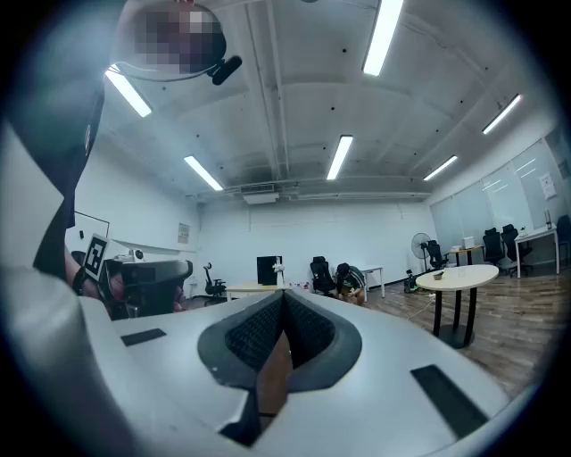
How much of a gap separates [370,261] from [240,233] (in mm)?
3942

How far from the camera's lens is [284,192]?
3.544m

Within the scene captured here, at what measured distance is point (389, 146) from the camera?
273.3 centimetres

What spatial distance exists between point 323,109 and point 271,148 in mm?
1286

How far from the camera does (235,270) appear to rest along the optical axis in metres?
3.681

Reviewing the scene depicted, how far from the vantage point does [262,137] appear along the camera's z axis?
89.89 inches

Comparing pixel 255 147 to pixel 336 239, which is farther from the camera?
pixel 336 239

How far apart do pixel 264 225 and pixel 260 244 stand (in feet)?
1.859

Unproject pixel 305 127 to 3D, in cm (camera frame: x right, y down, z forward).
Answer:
(41.9, -202.4, 237.9)

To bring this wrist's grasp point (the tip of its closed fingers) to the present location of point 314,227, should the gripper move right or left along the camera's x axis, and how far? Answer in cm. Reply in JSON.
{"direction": "right", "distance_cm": 85.2}

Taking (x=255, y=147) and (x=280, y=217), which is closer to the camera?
(x=255, y=147)

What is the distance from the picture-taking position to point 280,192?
3575mm

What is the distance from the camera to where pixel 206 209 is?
424.4 cm

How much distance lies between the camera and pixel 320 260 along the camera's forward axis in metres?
3.437

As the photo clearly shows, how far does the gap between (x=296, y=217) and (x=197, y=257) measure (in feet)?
11.231

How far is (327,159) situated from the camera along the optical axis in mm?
3360

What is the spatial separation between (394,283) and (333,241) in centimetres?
236.4

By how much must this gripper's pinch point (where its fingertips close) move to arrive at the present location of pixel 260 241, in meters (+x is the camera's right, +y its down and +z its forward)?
(-0.719, 0.399, 3.724)

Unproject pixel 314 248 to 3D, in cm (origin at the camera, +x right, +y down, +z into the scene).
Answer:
(81.8, 63.5, 366.6)

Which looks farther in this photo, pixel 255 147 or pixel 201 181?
pixel 201 181

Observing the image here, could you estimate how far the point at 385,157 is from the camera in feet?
10.318

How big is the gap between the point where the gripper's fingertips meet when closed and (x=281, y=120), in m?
2.704

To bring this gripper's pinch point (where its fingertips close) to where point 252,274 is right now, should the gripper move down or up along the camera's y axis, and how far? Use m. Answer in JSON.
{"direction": "down", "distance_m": 1.324}

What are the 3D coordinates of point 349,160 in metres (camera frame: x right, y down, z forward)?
(1.819, -1.864, 3.382)

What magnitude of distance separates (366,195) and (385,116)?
2121 mm
